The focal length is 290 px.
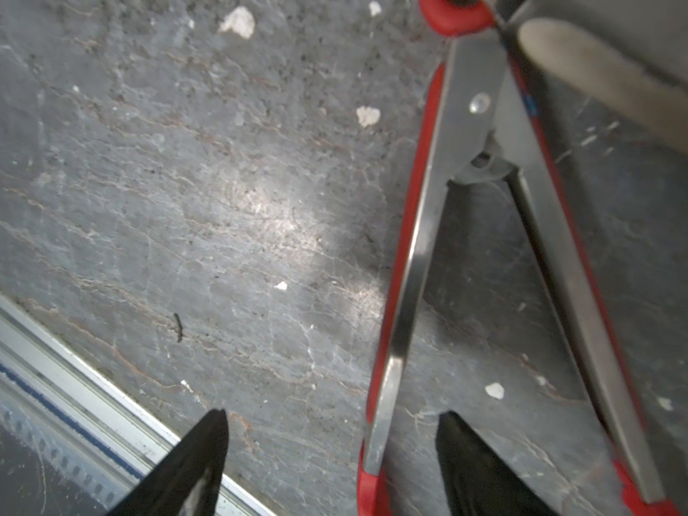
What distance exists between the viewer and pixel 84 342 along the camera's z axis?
17.0cm

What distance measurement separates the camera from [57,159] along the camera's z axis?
12.9 centimetres

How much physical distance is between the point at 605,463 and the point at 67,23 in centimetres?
26.8

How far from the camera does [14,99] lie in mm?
123

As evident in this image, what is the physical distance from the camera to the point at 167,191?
122 millimetres

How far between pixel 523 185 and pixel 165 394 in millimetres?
203

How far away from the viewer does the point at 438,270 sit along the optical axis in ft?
0.360

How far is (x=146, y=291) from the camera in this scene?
0.475ft

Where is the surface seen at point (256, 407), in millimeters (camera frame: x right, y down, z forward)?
(-48, 76, 156)

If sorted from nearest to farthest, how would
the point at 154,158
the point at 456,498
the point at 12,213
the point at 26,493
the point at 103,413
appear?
the point at 456,498 → the point at 154,158 → the point at 12,213 → the point at 103,413 → the point at 26,493

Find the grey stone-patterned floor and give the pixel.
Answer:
(139, 179)

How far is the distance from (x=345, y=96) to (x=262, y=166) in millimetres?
39

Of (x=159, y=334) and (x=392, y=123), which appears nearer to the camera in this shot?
(x=392, y=123)

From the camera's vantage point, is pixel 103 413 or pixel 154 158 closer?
pixel 154 158

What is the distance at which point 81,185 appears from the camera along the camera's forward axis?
0.131 meters

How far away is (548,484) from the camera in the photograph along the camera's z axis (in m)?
0.131

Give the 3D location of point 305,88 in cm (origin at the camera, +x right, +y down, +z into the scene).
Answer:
(-1.3, -5.4, 9.8)

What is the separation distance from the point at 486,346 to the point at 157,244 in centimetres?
15.0
